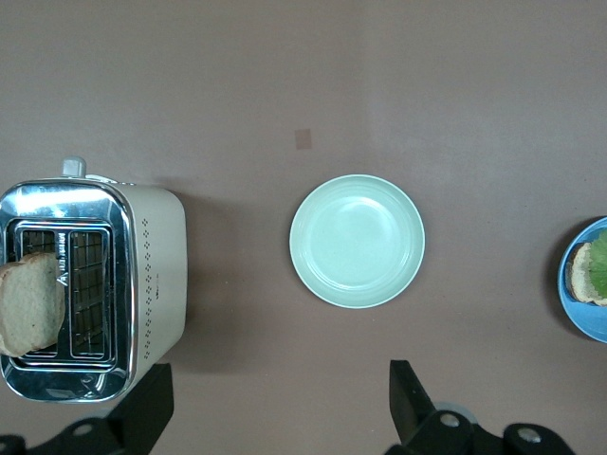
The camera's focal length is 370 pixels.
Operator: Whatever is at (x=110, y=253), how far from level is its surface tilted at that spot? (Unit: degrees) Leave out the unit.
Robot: 1
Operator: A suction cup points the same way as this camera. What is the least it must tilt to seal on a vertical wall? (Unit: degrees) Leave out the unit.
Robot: 87
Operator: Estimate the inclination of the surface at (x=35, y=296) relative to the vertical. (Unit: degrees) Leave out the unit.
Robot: 28
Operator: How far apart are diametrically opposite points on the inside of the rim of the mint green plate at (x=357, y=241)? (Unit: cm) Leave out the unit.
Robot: 18
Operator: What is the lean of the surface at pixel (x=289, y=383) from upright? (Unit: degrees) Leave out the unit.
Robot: 90
